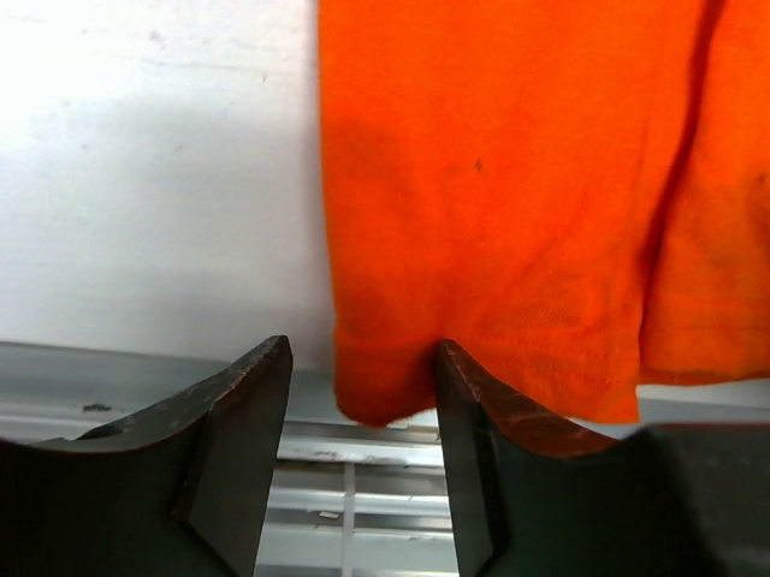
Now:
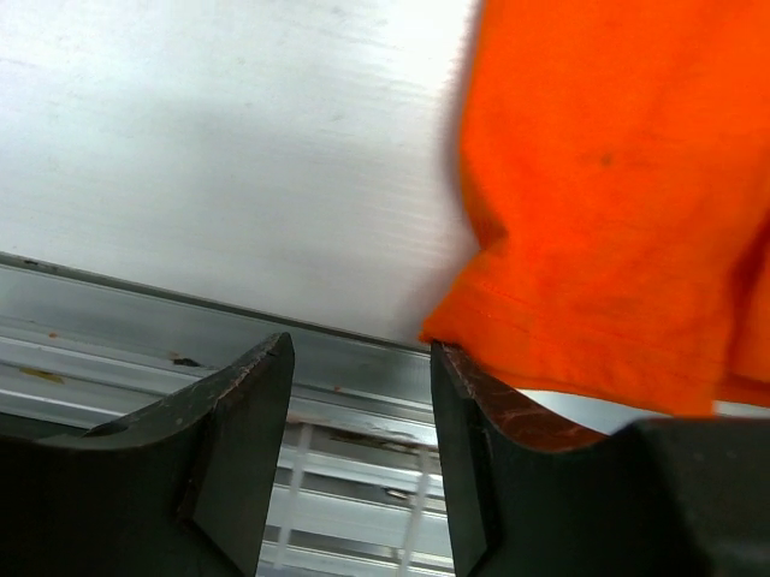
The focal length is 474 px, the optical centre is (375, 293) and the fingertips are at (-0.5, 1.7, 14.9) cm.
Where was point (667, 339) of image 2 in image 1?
[573, 342]
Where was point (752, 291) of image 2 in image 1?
[656, 280]
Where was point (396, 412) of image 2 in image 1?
[320, 432]
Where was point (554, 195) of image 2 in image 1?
[429, 208]
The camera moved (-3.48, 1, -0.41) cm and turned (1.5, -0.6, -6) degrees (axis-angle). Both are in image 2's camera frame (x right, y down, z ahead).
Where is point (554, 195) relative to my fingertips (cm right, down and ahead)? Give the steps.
Match in image 1: (429, 208)
Lens distortion: small
With the camera's turn undone = (429, 208) rotated by (-1.5, 0.6, 6) degrees = (442, 227)
Disparity in x = 442 - 554 = -112 px
Pixels from centre = 442 - 375 = 67 px
Depth = (focal length × move right - pixels from centre × move ahead) / disparity = (474 × (-3.48) - 67 × (-0.41)) / (-112) = (-1649.52 - (-27.47)) / (-112) = -1622.05 / (-112) = 14.5 cm
Right of the camera = (x - centre x) × depth / focal length = (554 - 375) × 14.5 / 474 = 5.5 cm
Down from the camera = (y - centre y) × depth / focal length = (195 - 293) × 14.5 / 474 = -3.0 cm
Offset = (right, down, depth) - fingertips = (5.5, -3.0, 14.5) - (-0.5, 1.7, 14.9) = (6.0, -4.7, -0.4) cm
Between the fingers? no
